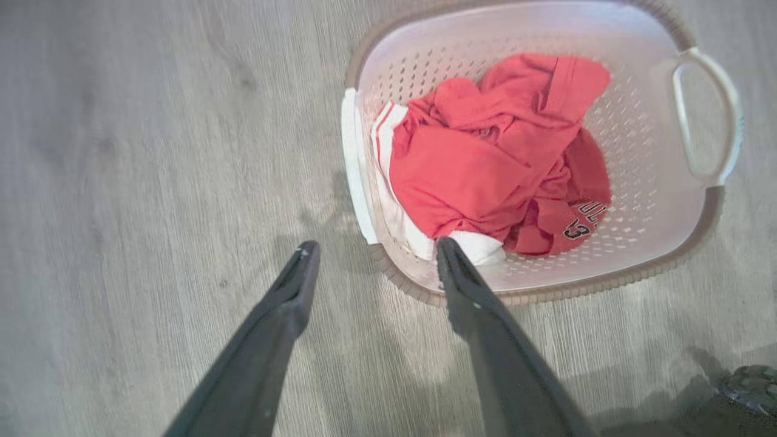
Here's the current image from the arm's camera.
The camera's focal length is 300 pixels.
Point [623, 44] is 12.0cm above the floor.
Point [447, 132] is 6.6cm above the floor.
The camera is 37.4cm above the floor.
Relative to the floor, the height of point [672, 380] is 0.0cm.
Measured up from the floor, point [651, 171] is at 9.1cm.
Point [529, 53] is 8.9cm above the floor.
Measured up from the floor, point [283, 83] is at 0.0cm.
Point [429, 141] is 6.5cm above the floor.
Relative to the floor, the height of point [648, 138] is 9.9cm.
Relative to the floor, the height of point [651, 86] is 12.0cm.
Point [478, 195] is 6.7cm above the floor.
